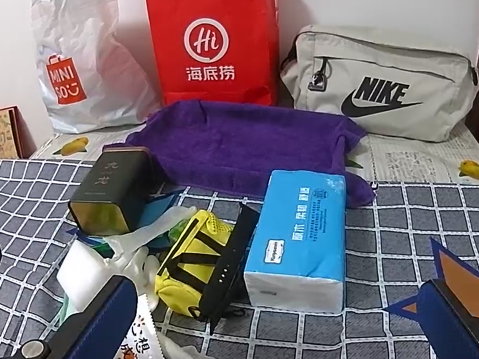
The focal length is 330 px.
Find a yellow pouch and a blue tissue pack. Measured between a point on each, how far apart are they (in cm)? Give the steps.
Yellow pouch: pixel (186, 268), depth ≈ 30.9 cm
Blue tissue pack: pixel (294, 266), depth ≈ 28.2 cm
Difference across the image ≈ 10.4 cm
Depth difference = 30.9 − 28.2 = 2.7 cm
Straight-line distance = √(difference across the image² + depth difference²) = √(10.4² + 2.7²) = 10.7 cm
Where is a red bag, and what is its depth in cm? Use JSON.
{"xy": [213, 29], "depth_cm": 54.0}
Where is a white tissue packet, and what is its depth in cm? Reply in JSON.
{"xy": [138, 354], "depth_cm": 24.1}
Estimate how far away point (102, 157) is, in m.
0.43
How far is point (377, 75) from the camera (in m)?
0.54
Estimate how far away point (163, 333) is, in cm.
28.3
